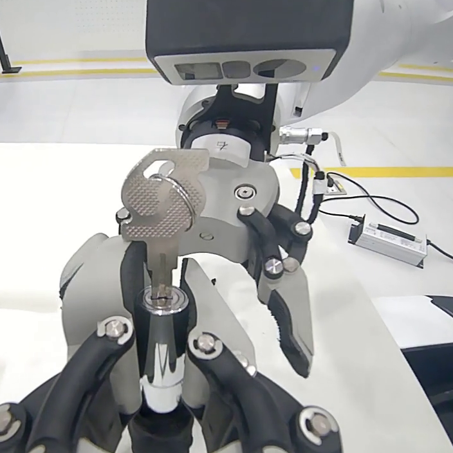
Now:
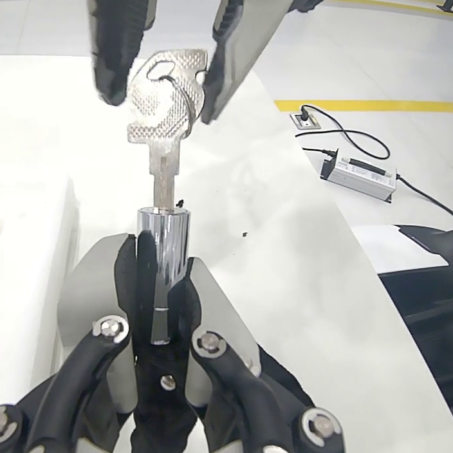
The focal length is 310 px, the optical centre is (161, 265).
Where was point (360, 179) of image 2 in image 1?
[389, 244]
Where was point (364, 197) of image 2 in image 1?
[394, 263]
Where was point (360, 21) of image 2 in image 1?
[382, 93]
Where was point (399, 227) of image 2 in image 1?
[431, 297]
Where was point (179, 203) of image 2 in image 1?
[211, 281]
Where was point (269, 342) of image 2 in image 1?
hidden
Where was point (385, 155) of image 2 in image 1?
[414, 220]
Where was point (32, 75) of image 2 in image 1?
[85, 161]
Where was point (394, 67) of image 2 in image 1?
[417, 135]
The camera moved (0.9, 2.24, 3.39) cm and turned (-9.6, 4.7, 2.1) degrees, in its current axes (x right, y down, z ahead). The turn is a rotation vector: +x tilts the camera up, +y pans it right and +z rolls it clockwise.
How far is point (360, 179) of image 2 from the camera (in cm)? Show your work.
In image 1: (389, 244)
Lens distortion: too large to triangulate
Estimated depth ≈ 122.0 cm
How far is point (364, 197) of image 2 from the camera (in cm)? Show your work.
In image 1: (394, 263)
Lens distortion: too large to triangulate
Estimated depth ≈ 124.5 cm
